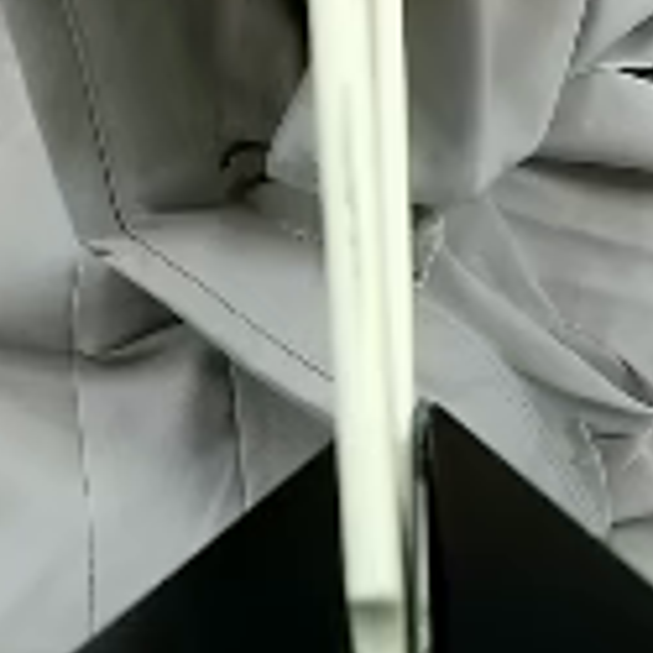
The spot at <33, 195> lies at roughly 0.309 m from the camera.
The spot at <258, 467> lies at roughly 0.298 m from the camera.
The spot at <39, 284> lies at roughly 0.300 m from the camera.
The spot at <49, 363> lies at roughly 0.303 m from the camera.
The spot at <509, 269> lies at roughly 0.366 m from the camera.
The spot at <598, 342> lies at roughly 0.364 m from the camera.
